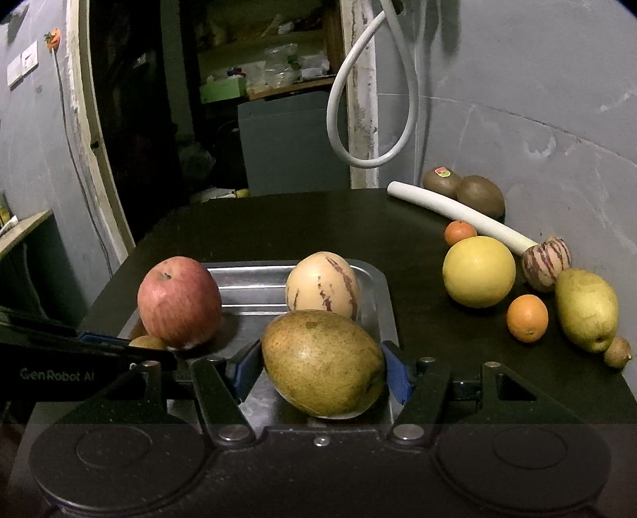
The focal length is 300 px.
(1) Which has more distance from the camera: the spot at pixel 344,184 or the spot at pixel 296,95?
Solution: The spot at pixel 344,184
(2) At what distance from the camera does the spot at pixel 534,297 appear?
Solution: 6.9 inches
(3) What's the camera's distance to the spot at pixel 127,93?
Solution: 28.7 inches
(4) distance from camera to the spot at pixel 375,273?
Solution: 9.3 inches
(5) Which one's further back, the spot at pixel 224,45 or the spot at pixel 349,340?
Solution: The spot at pixel 224,45
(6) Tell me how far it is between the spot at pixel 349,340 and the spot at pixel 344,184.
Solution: 40.0 inches
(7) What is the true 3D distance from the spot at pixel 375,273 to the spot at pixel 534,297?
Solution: 5.0 inches
